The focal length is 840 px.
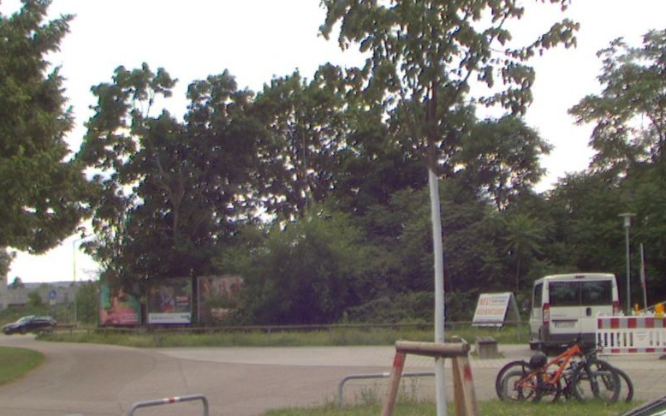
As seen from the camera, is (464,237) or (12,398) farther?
(464,237)

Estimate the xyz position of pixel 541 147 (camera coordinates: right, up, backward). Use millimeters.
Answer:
(11386, 3110, -47204)

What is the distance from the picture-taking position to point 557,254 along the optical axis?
44.1 meters

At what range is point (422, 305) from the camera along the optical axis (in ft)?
142

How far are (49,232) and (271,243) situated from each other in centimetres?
1752

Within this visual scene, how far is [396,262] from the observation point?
4618cm

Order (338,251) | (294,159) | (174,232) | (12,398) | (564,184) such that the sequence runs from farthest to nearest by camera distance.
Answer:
1. (294,159)
2. (174,232)
3. (564,184)
4. (338,251)
5. (12,398)

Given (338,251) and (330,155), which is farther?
(330,155)

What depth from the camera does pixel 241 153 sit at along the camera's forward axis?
182 ft

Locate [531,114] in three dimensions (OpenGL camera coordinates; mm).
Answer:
(1408, 625, -6156)

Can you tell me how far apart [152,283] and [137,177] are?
21.7 ft

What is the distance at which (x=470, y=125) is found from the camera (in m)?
6.11

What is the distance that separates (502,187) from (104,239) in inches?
931

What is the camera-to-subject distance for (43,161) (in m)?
18.3

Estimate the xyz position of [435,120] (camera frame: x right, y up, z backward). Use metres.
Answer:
(0.70, 0.57, -5.91)

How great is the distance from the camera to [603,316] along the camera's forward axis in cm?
2281

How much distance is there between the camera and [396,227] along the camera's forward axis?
50.5m

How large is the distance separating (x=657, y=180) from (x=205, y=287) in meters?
28.4

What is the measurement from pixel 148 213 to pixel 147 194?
216 centimetres

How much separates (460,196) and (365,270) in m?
8.03

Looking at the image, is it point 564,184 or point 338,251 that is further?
point 564,184

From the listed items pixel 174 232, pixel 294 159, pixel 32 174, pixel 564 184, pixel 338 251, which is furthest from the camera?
pixel 294 159

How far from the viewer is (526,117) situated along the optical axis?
243 inches
